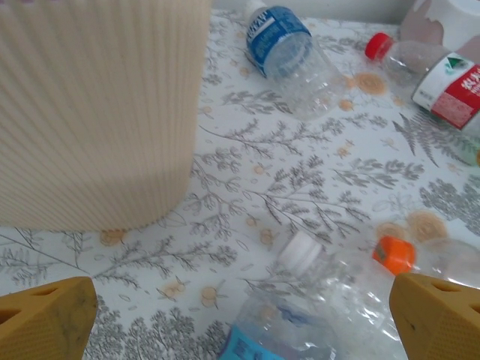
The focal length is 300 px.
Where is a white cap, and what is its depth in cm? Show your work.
Location: (298, 254)
Opposite edges: (286, 269), (312, 238)
Span in pixels = sqrt((312 - 286)**2 + (269 - 238)**2) = 40 px
Actual span ~ 3.0 cm
Depth = focal length * actual span / span in pixels = 300 * 3.0 / 40 = 22.5 cm
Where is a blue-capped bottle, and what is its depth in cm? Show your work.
Location: (282, 48)
Opposite edges: (264, 76), (313, 37)
Span in pixels = sqrt((313 - 264)**2 + (76 - 37)**2) = 63 px
Actual span ~ 6.3 cm
Depth = focal length * actual span / span in pixels = 300 * 6.3 / 63 = 30.0 cm
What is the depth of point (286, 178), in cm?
29.1
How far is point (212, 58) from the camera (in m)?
0.358
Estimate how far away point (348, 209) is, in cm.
28.5
